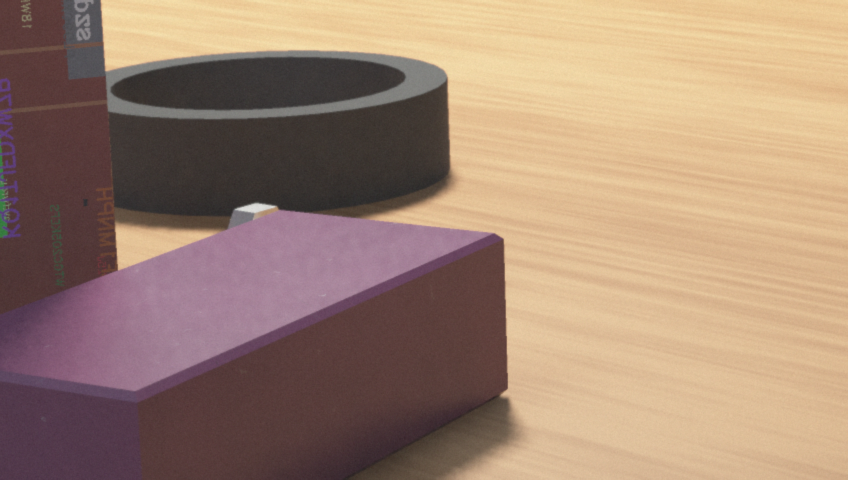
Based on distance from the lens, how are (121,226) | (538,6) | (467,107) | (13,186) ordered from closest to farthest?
(13,186)
(121,226)
(467,107)
(538,6)

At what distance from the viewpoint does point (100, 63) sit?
0.475 meters

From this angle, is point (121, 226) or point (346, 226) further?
point (121, 226)

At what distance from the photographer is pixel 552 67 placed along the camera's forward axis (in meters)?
0.820

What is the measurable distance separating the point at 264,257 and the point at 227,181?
0.557ft

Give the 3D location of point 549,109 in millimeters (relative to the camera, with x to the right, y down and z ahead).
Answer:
(36, -37, 753)

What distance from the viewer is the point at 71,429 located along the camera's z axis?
0.394 metres

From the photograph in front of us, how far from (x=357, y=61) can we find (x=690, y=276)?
16.8 centimetres

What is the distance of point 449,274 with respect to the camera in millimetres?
461

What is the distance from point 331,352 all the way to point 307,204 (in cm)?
20.7

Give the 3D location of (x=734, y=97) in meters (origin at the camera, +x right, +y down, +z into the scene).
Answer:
(0.090, -0.041, 0.761)

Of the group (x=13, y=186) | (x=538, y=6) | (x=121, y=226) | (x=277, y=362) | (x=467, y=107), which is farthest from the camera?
(x=538, y=6)

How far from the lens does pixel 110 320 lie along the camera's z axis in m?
0.426

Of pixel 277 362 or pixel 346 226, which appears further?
pixel 346 226

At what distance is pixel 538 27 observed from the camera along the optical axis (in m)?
0.897

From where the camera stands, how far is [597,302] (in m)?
0.546

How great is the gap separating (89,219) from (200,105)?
9.15 inches

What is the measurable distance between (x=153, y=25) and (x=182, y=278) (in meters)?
0.488

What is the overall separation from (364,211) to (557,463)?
19.8cm

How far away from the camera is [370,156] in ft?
2.100

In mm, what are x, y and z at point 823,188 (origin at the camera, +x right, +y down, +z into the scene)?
(98, -13, 642)

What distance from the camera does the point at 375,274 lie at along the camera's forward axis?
45.0cm
